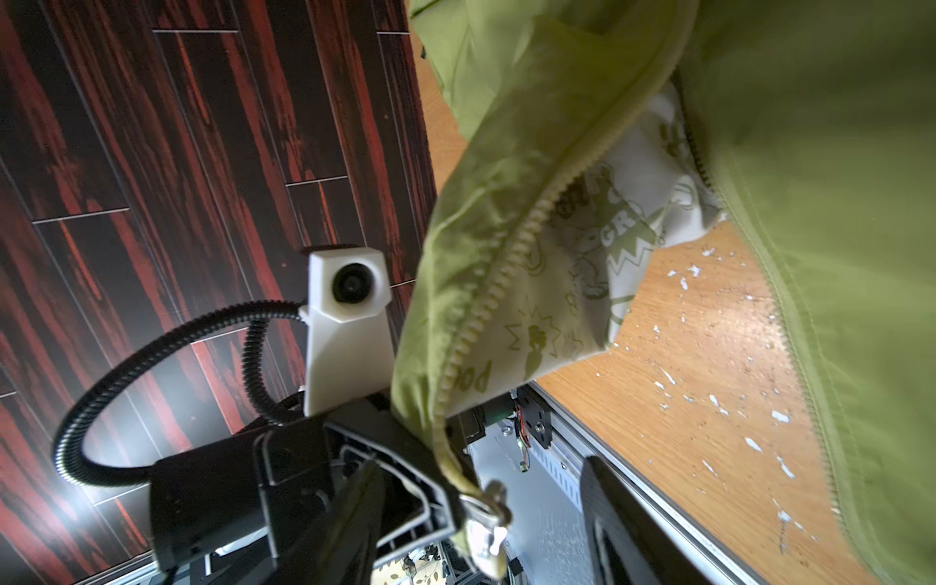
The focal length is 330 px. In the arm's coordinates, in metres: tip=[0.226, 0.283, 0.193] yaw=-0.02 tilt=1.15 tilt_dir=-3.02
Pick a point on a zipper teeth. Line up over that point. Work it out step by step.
Zipper teeth: pixel (781, 323)
Spot straight below the gripper: (820, 305)
Gap right in the picture ≈ -0.010 m
Gap up in the picture ≈ -0.019 m
Picture right, in the arm's axes = (cos(yaw), sin(yaw)) = (cos(-0.02), sin(-0.02)) = (1.000, -0.020)
Picture up, in the arm's axes = (-sin(yaw), cos(yaw)) = (0.020, 1.000)
Move = gap right · picture right + gap up · picture up = -0.010 · (1.000, -0.020) + (-0.019) · (0.020, 1.000) = (-0.010, -0.019) m
Goal = tip + move = (0.226, 0.283) + (-0.010, -0.019) = (0.216, 0.264) m
Length of the move = √((-0.010)² + (-0.019)²) = 0.021 m
Lined up to begin with (within 0.02 m)? 0.021 ≥ 0.02, so no
